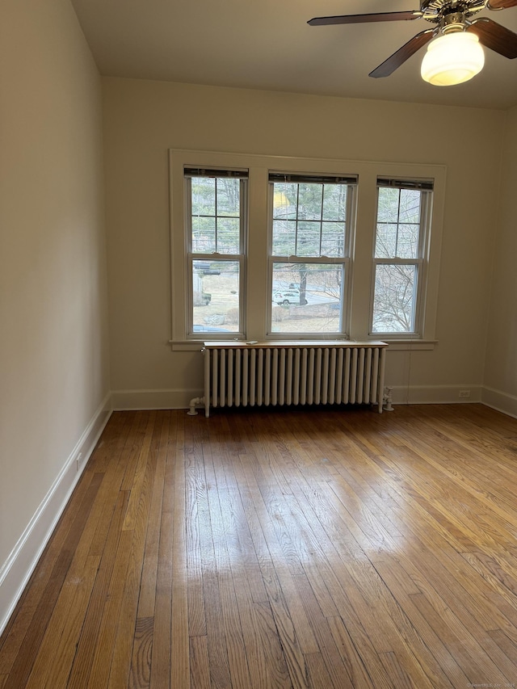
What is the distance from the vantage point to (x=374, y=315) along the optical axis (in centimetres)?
455

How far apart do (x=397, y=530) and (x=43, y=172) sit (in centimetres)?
254

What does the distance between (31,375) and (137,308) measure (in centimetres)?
217

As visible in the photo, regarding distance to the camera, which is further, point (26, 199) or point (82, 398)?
point (82, 398)

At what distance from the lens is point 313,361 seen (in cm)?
414

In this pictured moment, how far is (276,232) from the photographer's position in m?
4.27

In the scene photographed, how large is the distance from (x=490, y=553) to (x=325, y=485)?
96cm

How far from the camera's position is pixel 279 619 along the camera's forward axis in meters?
1.66

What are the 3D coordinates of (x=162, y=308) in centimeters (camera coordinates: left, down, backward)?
(91, -34, -413)

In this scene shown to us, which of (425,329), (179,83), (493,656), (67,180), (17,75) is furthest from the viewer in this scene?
(425,329)

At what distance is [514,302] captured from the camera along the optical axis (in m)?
4.30

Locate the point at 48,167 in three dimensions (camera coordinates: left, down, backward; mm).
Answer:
(1076, -908, -2236)

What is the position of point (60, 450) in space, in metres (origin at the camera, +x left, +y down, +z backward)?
(1.12, 0.60, -2.47)

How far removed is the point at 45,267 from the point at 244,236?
7.63 ft

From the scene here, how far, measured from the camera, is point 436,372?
4668 mm

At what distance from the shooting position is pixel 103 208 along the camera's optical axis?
3846 millimetres

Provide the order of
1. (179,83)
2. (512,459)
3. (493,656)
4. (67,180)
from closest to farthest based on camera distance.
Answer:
(493,656) → (67,180) → (512,459) → (179,83)

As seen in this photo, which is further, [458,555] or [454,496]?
[454,496]

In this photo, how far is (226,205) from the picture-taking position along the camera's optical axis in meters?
4.14

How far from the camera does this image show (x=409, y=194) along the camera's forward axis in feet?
14.5

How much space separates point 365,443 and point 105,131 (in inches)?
137

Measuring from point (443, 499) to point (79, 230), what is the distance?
2.89 metres

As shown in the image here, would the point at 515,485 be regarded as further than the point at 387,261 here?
No
